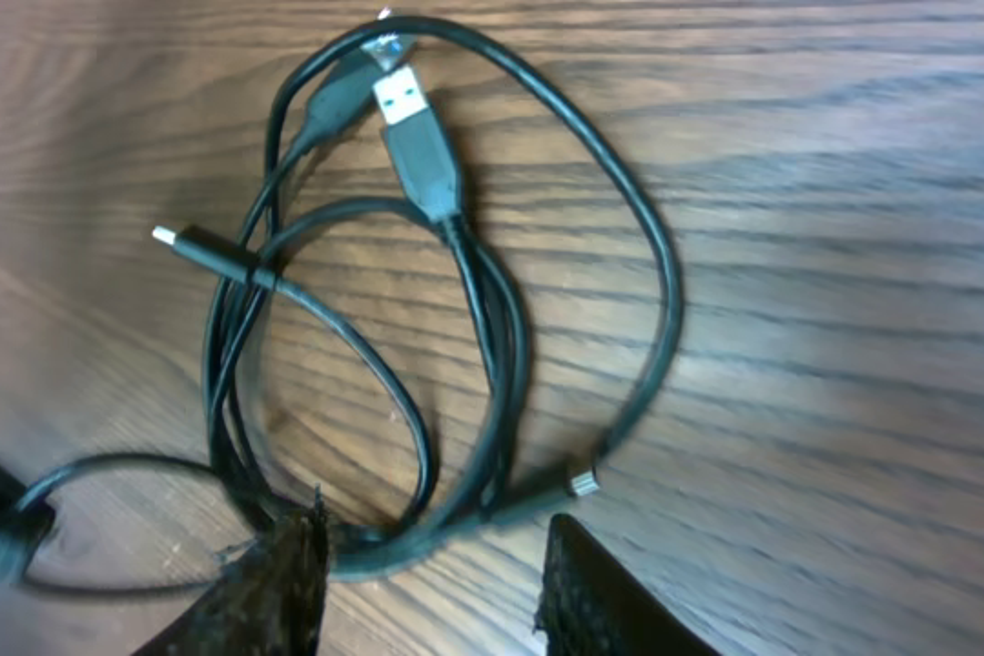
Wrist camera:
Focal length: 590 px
fingers-to-silvery plug vertical offset, gripper frame (inches; positive means down):
-2.4
the silvery plug forward distance from tips along the gripper's pointing direction (inches):
4.0
TCP lateral offset to the silvery plug (inches; use signs: + is right):
-0.5
